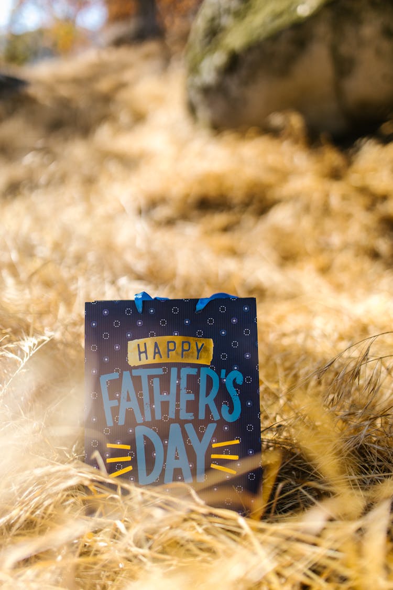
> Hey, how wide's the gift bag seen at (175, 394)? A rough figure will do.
19 centimeters
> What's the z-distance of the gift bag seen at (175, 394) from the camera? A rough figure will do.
68 centimeters
